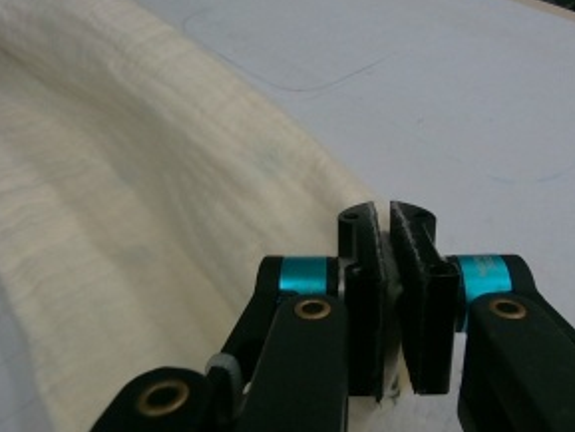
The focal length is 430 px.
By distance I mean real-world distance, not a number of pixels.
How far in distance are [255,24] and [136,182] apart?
178mm

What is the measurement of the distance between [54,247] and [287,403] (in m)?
0.162

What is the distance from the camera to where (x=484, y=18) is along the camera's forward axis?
1.034ft

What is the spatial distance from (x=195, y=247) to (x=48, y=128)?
0.122 meters

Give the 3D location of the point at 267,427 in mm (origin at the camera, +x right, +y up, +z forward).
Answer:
(-2, -23, 48)

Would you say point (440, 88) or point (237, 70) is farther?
point (237, 70)

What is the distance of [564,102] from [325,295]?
0.238 metres

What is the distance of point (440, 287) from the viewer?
0.243 feet

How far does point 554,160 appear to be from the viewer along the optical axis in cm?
20.3

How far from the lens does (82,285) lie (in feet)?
0.559

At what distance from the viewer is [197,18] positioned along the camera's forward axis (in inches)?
13.03

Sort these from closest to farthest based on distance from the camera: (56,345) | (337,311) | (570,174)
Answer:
1. (337,311)
2. (56,345)
3. (570,174)

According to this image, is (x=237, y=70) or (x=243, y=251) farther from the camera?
(x=237, y=70)

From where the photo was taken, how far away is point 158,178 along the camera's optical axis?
0.632ft

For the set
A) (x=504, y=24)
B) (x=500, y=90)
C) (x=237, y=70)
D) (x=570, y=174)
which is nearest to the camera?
(x=570, y=174)

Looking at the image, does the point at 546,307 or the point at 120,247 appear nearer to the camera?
the point at 546,307

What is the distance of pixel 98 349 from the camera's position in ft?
0.499

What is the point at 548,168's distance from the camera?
19.9cm

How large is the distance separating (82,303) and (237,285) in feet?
0.190

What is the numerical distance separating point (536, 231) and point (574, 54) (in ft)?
0.580

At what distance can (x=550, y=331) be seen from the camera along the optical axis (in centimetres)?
5.9

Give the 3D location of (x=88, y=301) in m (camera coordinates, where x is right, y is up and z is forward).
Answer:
(-0.071, -0.031, 0.165)

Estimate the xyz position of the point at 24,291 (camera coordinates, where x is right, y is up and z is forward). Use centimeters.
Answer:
(-9.6, -2.8, 17.1)
